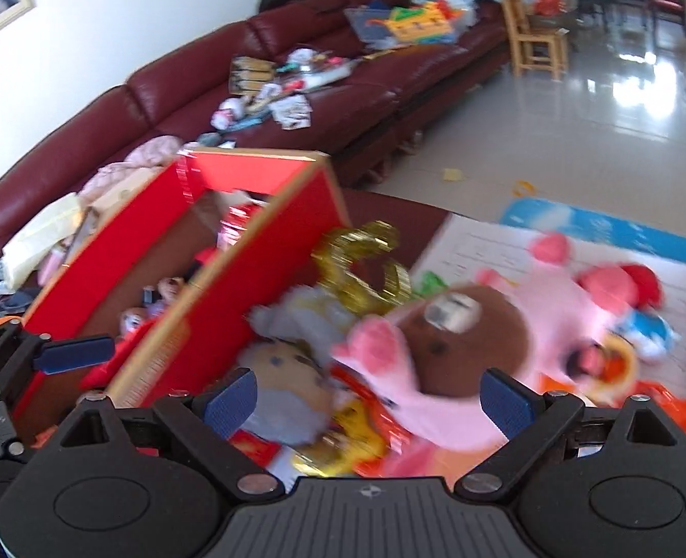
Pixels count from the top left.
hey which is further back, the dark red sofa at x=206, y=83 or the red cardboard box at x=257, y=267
The dark red sofa
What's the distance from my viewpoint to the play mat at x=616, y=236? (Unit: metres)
Roughly 0.434m
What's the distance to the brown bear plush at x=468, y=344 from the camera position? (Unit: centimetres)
Roughly 23.4cm
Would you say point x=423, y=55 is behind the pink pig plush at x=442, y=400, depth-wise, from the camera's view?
Yep
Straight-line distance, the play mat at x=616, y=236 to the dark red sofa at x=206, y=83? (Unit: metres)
Roughly 1.681m
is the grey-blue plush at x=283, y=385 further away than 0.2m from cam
Yep
